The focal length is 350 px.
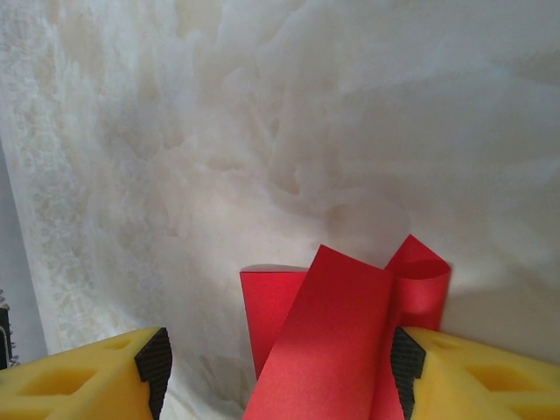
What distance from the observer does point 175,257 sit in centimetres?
17.9

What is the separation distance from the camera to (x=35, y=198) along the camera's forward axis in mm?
401

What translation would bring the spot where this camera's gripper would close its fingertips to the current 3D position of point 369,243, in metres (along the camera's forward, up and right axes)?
(0.003, 0.027, 0.024)

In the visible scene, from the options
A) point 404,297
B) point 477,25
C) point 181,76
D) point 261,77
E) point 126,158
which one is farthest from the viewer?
point 126,158

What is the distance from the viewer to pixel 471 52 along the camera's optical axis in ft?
0.231

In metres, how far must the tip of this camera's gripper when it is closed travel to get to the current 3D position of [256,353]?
0.055

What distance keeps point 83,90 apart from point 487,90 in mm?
242

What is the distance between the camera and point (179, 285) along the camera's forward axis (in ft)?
0.597

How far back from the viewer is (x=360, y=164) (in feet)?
0.308

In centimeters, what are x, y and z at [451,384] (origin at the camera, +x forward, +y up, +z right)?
(6.4, -3.2, 3.2)

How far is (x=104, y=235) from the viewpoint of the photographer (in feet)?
0.825

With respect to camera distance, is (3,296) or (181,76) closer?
(181,76)

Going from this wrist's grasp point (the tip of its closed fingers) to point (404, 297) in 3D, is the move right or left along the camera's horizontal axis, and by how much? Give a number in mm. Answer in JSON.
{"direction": "right", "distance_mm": 32}

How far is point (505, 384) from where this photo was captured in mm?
70

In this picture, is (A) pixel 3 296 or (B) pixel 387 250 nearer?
(B) pixel 387 250

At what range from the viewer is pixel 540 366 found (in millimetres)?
68

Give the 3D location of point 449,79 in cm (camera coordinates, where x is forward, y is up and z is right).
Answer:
(7.4, 2.9, 3.7)

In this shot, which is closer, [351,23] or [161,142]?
[351,23]

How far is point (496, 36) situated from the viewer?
6.7 cm

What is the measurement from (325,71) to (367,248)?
5.1cm

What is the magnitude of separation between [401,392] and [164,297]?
148 millimetres

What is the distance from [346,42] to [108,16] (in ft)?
0.510

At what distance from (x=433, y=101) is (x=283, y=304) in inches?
3.21

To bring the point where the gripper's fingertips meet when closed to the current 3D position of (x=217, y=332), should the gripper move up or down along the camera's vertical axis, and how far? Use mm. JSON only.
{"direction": "down", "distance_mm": 22}

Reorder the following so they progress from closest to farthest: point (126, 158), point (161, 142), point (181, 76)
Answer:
point (181, 76) → point (161, 142) → point (126, 158)

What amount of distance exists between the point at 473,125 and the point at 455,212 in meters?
0.019

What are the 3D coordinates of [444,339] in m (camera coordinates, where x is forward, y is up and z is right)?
(0.080, -0.030, 0.039)
